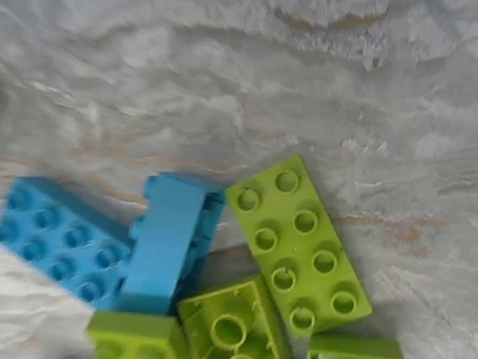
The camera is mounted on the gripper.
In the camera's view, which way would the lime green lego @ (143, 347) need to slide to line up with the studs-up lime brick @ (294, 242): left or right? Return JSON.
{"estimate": "right"}
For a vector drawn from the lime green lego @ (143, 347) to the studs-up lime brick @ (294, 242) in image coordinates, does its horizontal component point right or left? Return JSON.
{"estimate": "right"}
